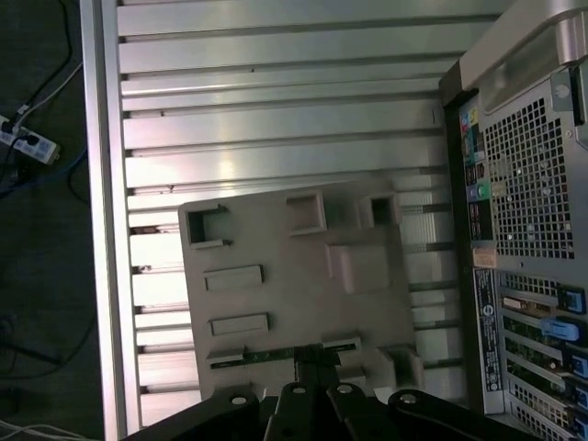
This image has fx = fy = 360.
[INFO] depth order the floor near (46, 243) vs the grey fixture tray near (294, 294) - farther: the floor
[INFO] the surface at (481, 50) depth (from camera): 28.5 cm
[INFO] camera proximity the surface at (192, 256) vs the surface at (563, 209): the surface at (563, 209)
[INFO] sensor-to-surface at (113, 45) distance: 36.8 cm
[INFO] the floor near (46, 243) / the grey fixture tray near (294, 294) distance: 114.0 cm
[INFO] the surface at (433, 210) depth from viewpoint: 37.2 cm
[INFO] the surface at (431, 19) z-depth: 38.1 cm
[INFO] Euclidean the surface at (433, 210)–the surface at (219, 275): 22.4 cm
